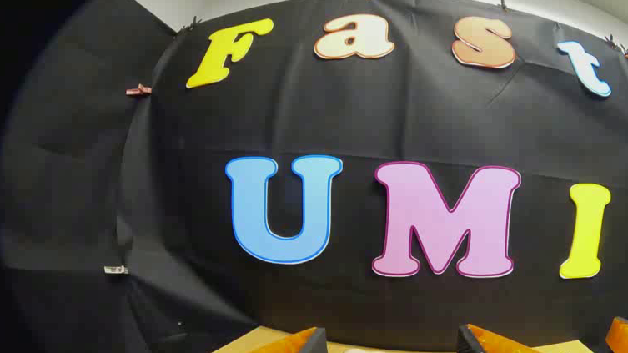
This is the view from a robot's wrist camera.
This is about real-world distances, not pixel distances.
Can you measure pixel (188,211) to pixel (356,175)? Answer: approximately 541 mm
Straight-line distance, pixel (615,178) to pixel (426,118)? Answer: approximately 671 mm
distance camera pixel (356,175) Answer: approximately 649 mm
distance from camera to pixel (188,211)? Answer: approximately 783 mm
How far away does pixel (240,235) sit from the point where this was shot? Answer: approximately 716 mm
